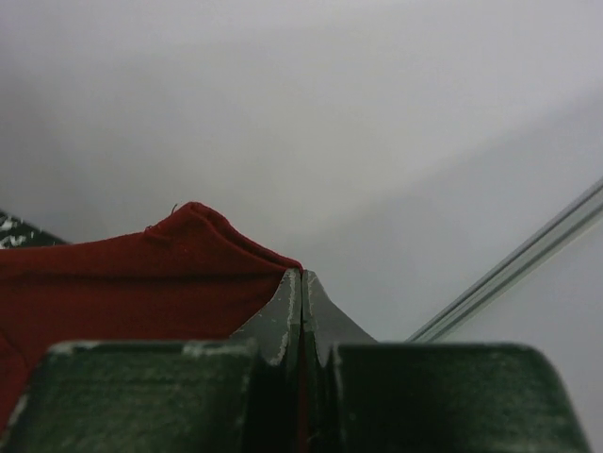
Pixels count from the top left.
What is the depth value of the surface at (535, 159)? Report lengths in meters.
0.504 metres.
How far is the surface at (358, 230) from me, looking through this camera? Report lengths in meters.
0.623 metres.
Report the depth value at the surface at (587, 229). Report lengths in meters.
0.506 metres.
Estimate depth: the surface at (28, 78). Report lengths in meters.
0.549 metres.
